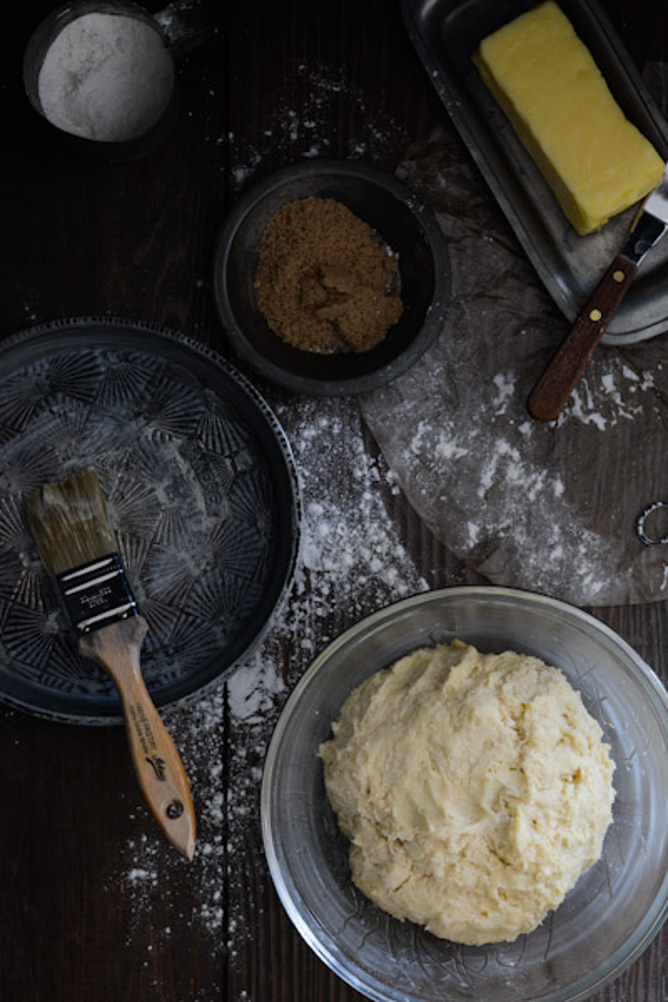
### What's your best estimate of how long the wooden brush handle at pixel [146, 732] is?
Roughly 12.6 cm

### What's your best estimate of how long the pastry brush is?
Roughly 20.7 cm

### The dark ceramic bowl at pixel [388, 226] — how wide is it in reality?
Roughly 13.0 cm

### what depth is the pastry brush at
Roughly 81.9 cm

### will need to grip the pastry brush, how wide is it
Roughly 3.7 cm

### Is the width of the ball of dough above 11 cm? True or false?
True

